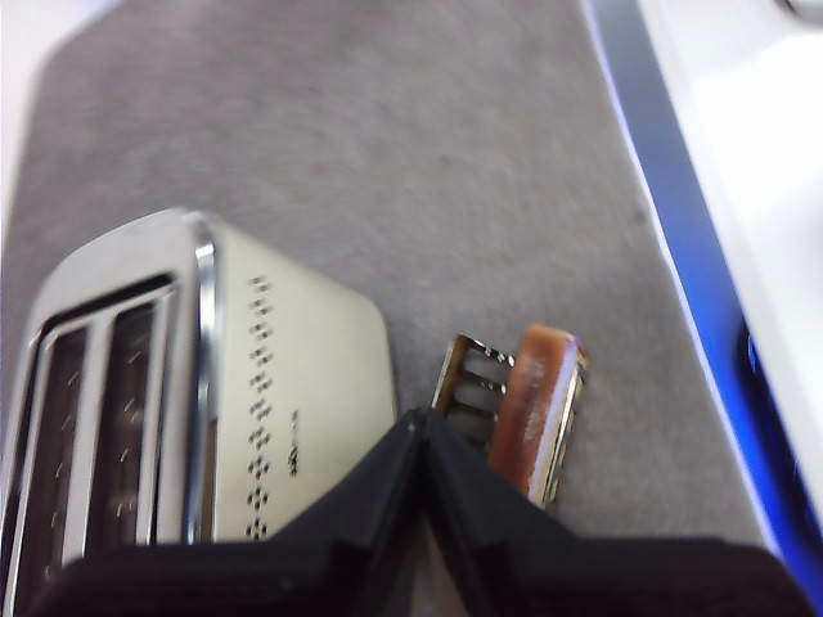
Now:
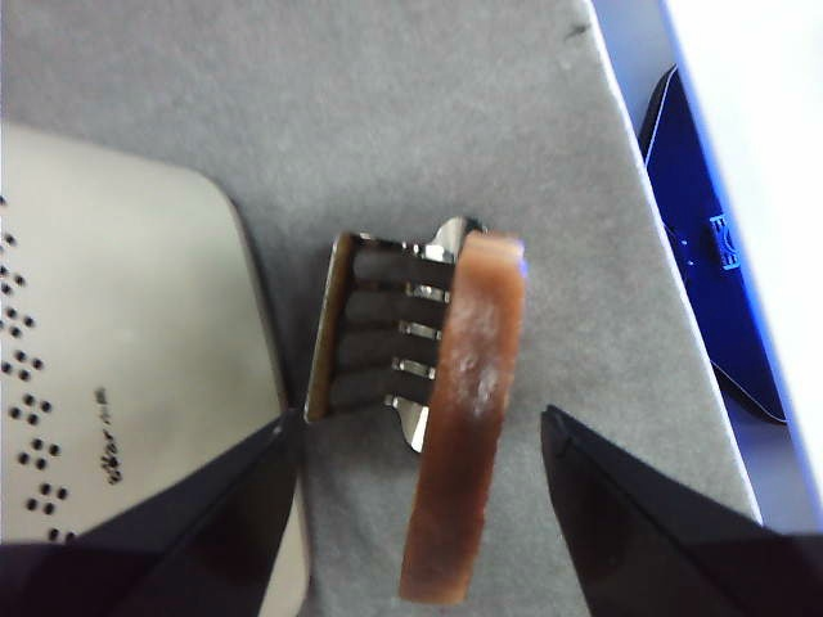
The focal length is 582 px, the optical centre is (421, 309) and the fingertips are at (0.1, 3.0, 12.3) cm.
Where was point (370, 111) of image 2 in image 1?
[488, 263]
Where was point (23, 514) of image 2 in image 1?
[246, 473]
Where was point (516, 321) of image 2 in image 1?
[559, 367]
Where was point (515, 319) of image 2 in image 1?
[558, 365]
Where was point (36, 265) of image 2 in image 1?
[280, 326]
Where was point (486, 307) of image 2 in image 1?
[540, 358]
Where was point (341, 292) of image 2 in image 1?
[453, 380]
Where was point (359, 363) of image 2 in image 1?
[461, 435]
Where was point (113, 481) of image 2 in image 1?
[292, 473]
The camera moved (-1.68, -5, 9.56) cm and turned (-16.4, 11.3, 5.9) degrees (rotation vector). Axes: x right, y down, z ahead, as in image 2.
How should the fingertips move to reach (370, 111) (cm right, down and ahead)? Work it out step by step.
Match in image 1: (488, 263)
Lens distortion: small
Without the rotation = (488, 263) rotated by (16.4, -11.3, -5.9) degrees = (358, 85)
Disparity in y = 85 - 111 = -26 px
Pixels from centre = 85 - 309 = -224 px
Depth = (focal length * move down - pixels from centre * move ahead) / disparity = (582 * (-5) - (-224) * 9.56) / (-26) = (-2910 - (-2141.44)) / (-26) = -768.56 / (-26) = 29.6 cm
Right of the camera = (x - centre x) * depth / focal length = (370 - 421) * 29.6 / 582 = -2.6 cm
Down from the camera = (y - centre y) * depth / focal length = (111 - 309) * 29.6 / 582 = -10.1 cm
From the fingertips = (right, down, depth) - fingertips = (-2.6, -10.1, 29.6) - (0.1, 3.0, 12.3) = (-2.7, -13.1, 17.3) cm
Is that point where the fingertips would close? no
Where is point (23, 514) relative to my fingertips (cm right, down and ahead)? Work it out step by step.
Match in image 1: (246, 473)
Lens distortion: small
Without the rotation = (246, 473) rotated by (16.4, -11.3, -5.9) degrees = (132, 332)
Disparity in y = 332 - 514 = -182 px
Pixels from centre = 332 - 309 = 23 px
Depth = (focal length * move down - pixels from centre * move ahead) / disparity = (582 * (-5) - 23 * 9.56) / (-182) = (-2910 - 219.88) / (-182) = -3129.88 / (-182) = 17.2 cm
Right of the camera = (x - centre x) * depth / focal length = (23 - 421) * 17.2 / 582 = -11.8 cm
Down from the camera = (y - centre y) * depth / focal length = (514 - 309) * 17.2 / 582 = 6.1 cm
From the fingertips = (right, down, depth) - fingertips = (-11.8, 6.1, 17.2) - (0.1, 3.0, 12.3) = (-11.9, 3.1, 4.9) cm
Is that point where the fingertips would close? no
